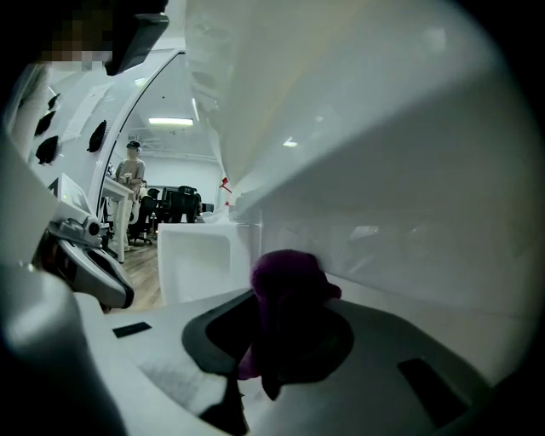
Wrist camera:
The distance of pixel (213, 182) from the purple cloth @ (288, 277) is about 471.0 centimeters.
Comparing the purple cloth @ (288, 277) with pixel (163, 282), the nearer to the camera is the purple cloth @ (288, 277).
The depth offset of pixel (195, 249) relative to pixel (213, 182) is -385.7 centimeters.
